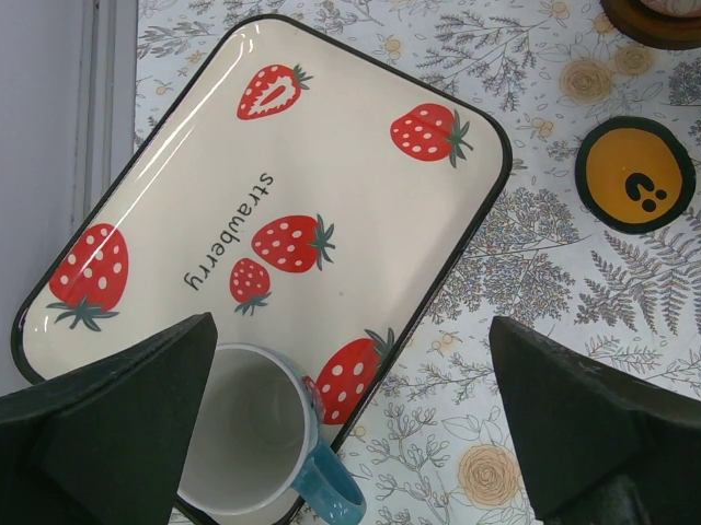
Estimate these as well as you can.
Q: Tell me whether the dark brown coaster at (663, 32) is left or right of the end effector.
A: Right.
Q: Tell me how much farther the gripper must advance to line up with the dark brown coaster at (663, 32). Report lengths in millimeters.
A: 285 mm.
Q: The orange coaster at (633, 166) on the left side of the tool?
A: No.
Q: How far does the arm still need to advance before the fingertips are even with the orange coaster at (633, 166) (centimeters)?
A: 19.7 cm.
